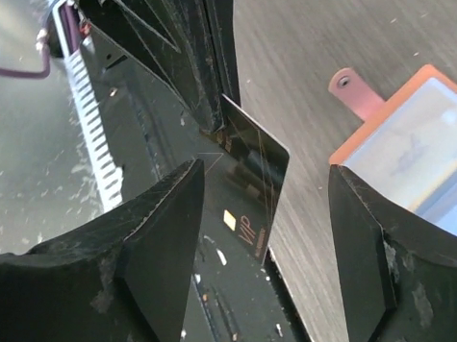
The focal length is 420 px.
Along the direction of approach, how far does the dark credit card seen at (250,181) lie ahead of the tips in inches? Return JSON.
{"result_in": 0.4}
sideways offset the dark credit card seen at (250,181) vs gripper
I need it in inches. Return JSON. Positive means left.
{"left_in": 0.2}
